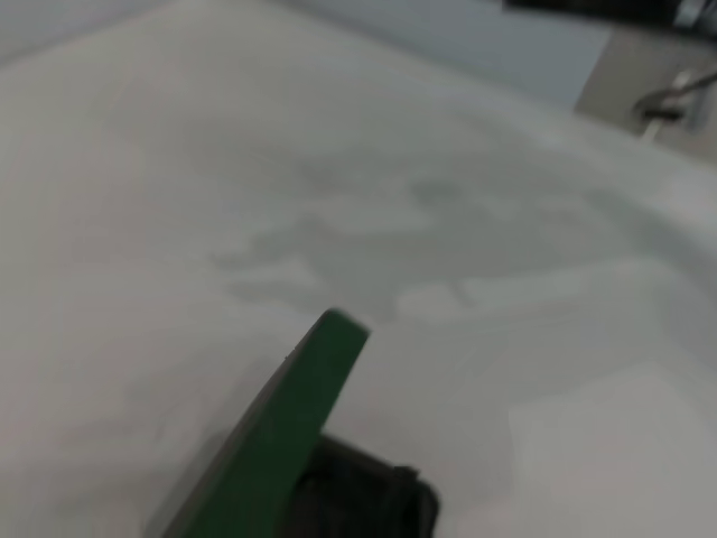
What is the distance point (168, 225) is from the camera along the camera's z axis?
369mm

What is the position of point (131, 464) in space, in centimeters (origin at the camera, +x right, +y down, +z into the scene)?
(-8.2, 7.2, 25.7)

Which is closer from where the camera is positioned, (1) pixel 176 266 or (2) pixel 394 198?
(1) pixel 176 266

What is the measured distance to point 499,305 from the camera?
39.2 cm

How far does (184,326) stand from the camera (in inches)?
12.45

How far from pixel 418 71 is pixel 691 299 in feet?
1.067

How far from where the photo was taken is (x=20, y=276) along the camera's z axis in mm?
314

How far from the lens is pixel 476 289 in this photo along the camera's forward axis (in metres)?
0.398

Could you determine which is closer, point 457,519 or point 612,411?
point 457,519

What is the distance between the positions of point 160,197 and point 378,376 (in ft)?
0.536

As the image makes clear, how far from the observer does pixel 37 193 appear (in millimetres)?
361

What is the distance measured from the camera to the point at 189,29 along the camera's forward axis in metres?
0.577

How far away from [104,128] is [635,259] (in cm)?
36.1

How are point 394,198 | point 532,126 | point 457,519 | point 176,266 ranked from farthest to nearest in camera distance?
1. point 532,126
2. point 394,198
3. point 176,266
4. point 457,519

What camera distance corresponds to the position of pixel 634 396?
0.361 metres

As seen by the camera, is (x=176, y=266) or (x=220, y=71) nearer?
(x=176, y=266)

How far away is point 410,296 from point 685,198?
32.7cm

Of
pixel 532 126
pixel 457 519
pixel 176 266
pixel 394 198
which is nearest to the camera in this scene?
pixel 457 519

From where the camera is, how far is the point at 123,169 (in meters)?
0.397

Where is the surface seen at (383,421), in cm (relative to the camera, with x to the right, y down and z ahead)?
(1.5, 6.7, 30.4)

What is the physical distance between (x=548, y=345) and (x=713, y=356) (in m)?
0.111

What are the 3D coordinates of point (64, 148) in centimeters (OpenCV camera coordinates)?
(-16.6, -7.1, 39.8)

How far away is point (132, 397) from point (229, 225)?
5.11 inches
